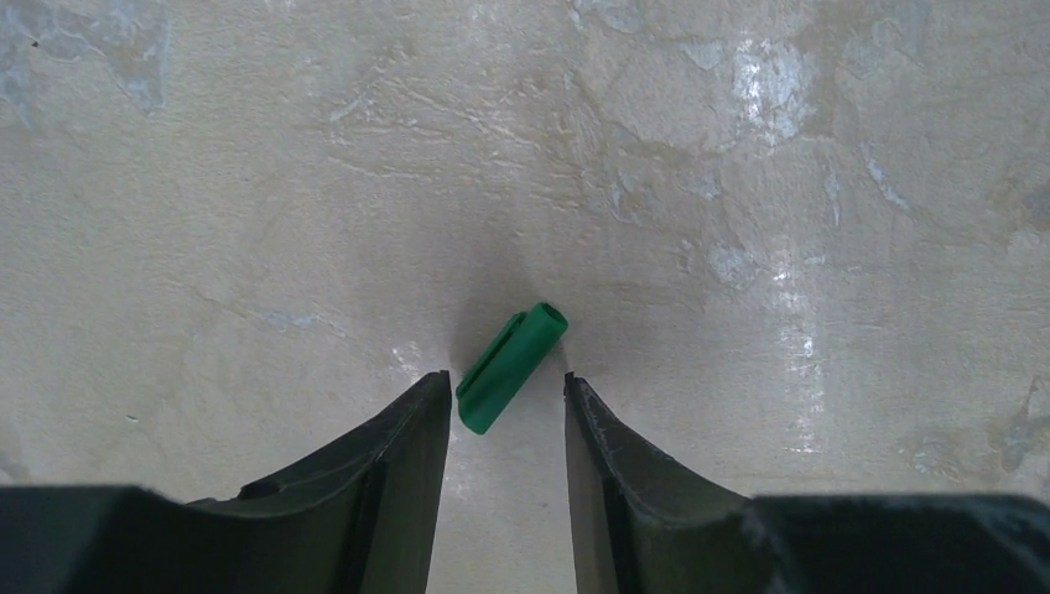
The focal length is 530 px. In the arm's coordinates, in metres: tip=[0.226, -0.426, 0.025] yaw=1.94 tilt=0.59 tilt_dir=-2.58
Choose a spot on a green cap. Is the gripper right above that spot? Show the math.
Green cap: pixel (523, 343)
Spot straight below the gripper: (507, 383)
Gap right in the picture ≈ 0.005 m
Gap up in the picture ≈ 0.012 m
Picture right, in the arm's axes = (cos(yaw), sin(yaw)) = (cos(1.94), sin(1.94)) = (-0.361, 0.933)
Picture up, in the arm's axes = (-sin(yaw), cos(yaw)) = (-0.933, -0.361)
Move = gap right × picture right + gap up × picture up = 0.005 × (-0.361, 0.933) + 0.012 × (-0.933, -0.361) = (-0.013, 0.000) m
New position = tip + move = (0.226, -0.426) + (-0.013, 0.000) = (0.213, -0.426) m
Distance to move = √((-0.013)² + 0.000²) = 0.013 m
Lined up (within 0.02 m)? 0.013 < 0.02, so yes
